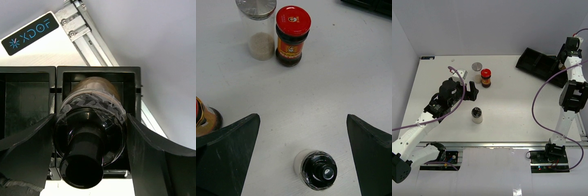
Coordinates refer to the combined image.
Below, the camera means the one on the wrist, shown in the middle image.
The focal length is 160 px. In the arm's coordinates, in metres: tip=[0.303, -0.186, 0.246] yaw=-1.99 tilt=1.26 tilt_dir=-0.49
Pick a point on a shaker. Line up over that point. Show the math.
Shaker: at (317, 169)
Going straight down, the gripper lands at: (284, 142)
Error right in the image ≈ 0.041 m
Error up in the image ≈ -0.050 m
Image right, in the arm's axes = (cos(yaw), sin(yaw)) = (cos(-1.99), sin(-1.99)) = (-0.407, -0.913)
Image up, in the arm's axes = (-sin(yaw), cos(yaw)) = (0.913, -0.407)
Move = error right × image right + error up × image up = 0.041 × (-0.407, -0.913) + (-0.050) × (0.913, -0.407) = (-0.062, -0.017) m
New position = tip + move = (0.303, -0.186) + (-0.062, -0.017) = (0.241, -0.203) m
Length of the move = √((-0.062)² + (-0.017)²) = 0.064 m
Lined up before moving (within 0.02 m)? 0.064 ≥ 0.02, so no
